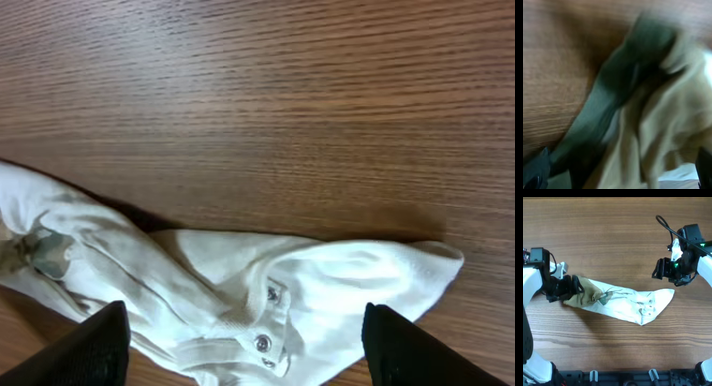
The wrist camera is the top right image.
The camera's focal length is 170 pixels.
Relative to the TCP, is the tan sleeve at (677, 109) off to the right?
yep

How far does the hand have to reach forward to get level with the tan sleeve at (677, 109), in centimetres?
About 4.2 cm.

